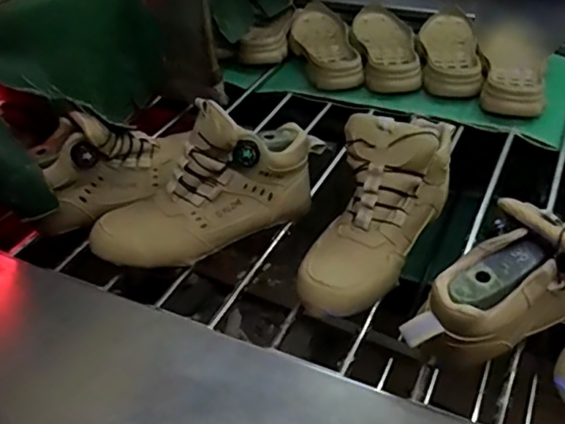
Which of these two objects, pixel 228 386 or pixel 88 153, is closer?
pixel 228 386

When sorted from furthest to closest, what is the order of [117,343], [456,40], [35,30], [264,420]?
[456,40] > [35,30] > [117,343] > [264,420]

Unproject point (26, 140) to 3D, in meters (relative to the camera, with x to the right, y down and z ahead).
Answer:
(-0.306, -0.085, 0.690)

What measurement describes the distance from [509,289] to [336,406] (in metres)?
0.170

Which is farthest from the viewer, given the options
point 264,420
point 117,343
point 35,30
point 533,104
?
point 533,104

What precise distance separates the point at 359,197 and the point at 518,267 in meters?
0.175

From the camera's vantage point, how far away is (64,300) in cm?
59.2

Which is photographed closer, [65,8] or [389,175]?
[389,175]

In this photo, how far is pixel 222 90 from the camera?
87.3cm

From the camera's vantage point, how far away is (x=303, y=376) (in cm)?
49.0

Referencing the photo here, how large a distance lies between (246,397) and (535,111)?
596mm

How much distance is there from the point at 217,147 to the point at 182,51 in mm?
294

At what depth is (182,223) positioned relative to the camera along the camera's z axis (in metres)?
0.623

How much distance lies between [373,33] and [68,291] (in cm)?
69.7

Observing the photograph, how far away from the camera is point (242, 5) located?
1050 mm

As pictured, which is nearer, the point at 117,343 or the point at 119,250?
the point at 117,343

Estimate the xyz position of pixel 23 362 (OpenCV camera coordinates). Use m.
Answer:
(-0.242, 0.141, 0.537)

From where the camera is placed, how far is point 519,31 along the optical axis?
1.001m

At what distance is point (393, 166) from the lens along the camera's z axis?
568mm

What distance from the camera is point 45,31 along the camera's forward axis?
2.217 feet

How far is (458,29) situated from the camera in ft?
3.334

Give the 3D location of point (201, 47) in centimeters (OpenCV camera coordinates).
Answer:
(-11.7, -23.9, 83.1)

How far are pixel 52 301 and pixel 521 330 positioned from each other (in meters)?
0.458
